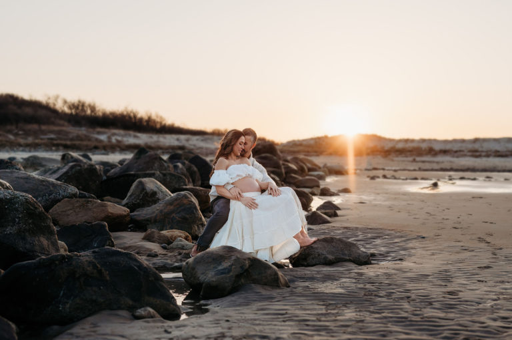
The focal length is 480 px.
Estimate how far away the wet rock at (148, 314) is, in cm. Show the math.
Edge pixels: (131, 314), (157, 312)
Real size ≈ 20.7 cm
Size in pixels = sqrt((157 - 131)^2 + (314 - 312)^2) = 26 px
Distance from the camera = focal length * real size / size in pixels = 480 * 20.7 / 26 = 382.2 cm
